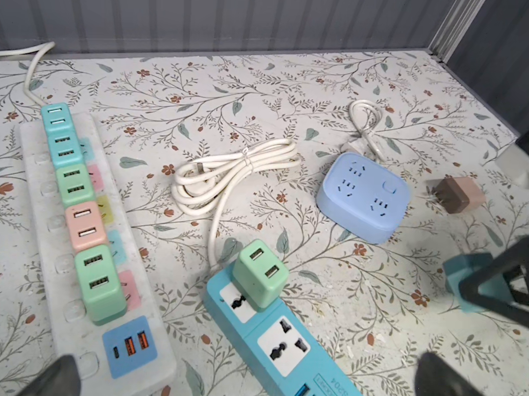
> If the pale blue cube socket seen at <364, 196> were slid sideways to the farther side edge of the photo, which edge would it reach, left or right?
left
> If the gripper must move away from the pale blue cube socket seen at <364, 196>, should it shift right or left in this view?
left
